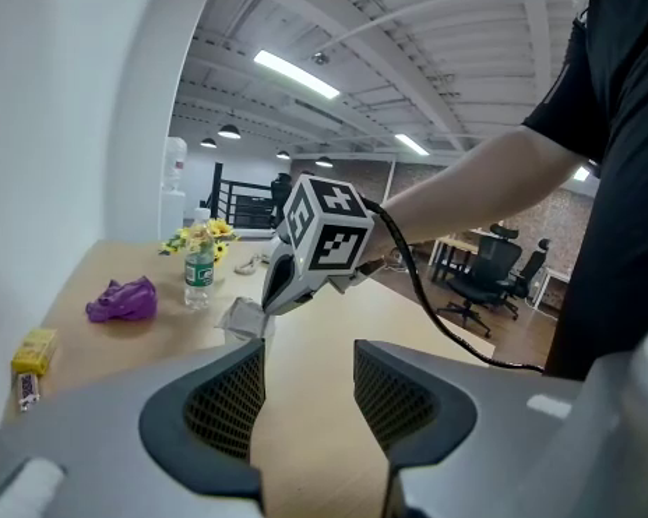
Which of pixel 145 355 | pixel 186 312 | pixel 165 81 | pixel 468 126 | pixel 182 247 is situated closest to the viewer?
pixel 145 355

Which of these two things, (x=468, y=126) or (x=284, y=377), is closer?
(x=284, y=377)

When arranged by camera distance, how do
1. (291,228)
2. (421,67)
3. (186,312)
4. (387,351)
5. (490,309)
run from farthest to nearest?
(490,309), (421,67), (186,312), (291,228), (387,351)

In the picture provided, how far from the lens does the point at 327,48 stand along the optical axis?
2.018m

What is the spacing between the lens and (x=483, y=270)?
2.151 metres

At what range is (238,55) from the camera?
2160 millimetres

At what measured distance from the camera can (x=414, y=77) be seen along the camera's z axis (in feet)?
6.871

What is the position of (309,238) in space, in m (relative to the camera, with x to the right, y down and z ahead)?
(-0.013, -0.019, 0.186)

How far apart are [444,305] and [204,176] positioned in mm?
6013

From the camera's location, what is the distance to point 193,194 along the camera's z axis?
4.864m

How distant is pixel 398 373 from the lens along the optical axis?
6.8 centimetres

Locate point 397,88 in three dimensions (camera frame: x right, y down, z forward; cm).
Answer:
(123.3, -269.4, 270.8)

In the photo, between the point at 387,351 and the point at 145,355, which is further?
the point at 145,355

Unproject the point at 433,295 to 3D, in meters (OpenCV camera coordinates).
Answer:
(1.613, 0.546, 2.951)

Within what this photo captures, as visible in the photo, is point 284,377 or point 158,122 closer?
point 284,377

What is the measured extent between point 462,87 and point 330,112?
2.439 metres

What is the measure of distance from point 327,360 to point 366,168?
5853mm

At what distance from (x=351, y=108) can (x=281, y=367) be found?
4.818 meters

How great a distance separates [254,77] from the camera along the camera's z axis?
8.183 ft

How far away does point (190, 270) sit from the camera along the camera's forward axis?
1.289ft

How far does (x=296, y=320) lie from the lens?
503 millimetres

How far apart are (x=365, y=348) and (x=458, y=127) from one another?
15.767 feet

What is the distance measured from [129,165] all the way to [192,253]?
2.868 feet
